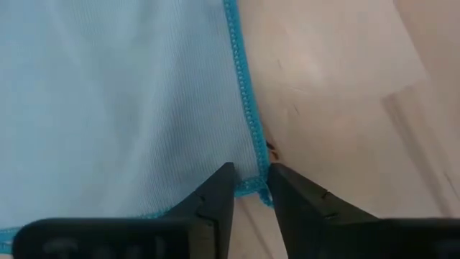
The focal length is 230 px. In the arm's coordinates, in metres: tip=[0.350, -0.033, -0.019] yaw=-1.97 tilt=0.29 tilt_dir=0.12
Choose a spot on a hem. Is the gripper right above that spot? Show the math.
Hem: pixel (248, 122)
Spot straight below the gripper: (253, 170)
Offset right in the image ≈ -0.003 m
Offset up in the image ≈ 0.023 m
Image right, in the arm's axes = (cos(yaw), sin(yaw)) = (cos(-1.97), sin(-1.97)) = (-0.389, -0.921)
Image up, in the arm's axes = (-sin(yaw), cos(yaw)) = (0.921, -0.389)
Move = offset right × image right + offset up × image up = -0.003 × (-0.389, -0.921) + 0.023 × (0.921, -0.389) = (0.022, -0.006) m
Goal = tip + move = (0.350, -0.033) + (0.022, -0.006) = (0.372, -0.039) m
Length of the move = √(0.022² + (-0.006)²) = 0.023 m
Lined up (within 0.02 m)? 0.023 ≥ 0.02, so no
